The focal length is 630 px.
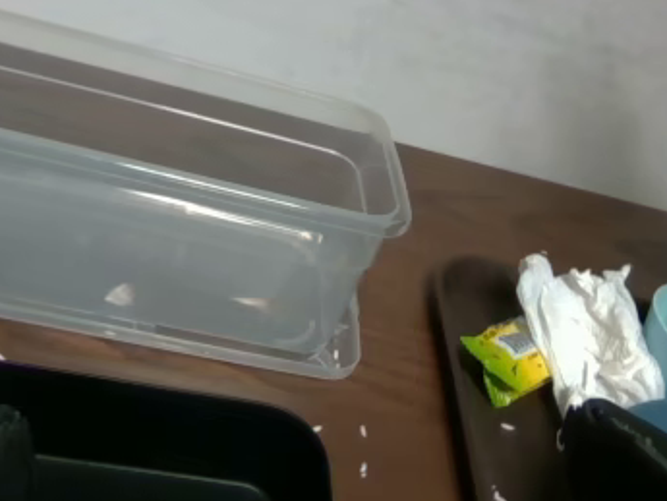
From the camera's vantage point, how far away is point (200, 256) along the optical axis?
0.955ft

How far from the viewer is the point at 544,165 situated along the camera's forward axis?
25.92 inches

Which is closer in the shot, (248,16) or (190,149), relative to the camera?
(190,149)

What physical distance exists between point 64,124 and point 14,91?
0.112ft

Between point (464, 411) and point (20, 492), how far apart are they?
269 millimetres

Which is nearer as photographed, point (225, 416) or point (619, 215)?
point (225, 416)

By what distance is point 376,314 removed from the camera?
1.301 ft

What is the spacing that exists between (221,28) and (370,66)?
14.3 centimetres

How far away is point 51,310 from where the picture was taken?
1.011ft

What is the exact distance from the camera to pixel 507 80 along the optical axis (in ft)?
1.98

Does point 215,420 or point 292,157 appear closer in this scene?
point 215,420

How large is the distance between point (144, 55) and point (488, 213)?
1.084 feet

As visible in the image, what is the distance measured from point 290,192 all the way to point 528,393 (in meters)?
0.19

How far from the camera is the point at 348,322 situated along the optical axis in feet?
1.22

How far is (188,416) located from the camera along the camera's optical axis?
0.25 metres

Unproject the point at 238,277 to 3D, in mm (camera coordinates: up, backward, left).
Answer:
(-13, -303, 46)

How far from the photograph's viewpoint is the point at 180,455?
25.7 cm

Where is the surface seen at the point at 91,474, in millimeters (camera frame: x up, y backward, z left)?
(-90, -251, 97)

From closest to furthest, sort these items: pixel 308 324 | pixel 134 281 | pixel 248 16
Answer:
pixel 134 281
pixel 308 324
pixel 248 16

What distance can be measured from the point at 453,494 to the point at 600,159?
46.5 centimetres

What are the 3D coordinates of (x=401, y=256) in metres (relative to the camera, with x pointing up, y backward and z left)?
(-0.004, -0.461, -0.048)

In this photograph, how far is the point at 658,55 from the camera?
598 mm

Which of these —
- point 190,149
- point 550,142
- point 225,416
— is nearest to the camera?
point 225,416
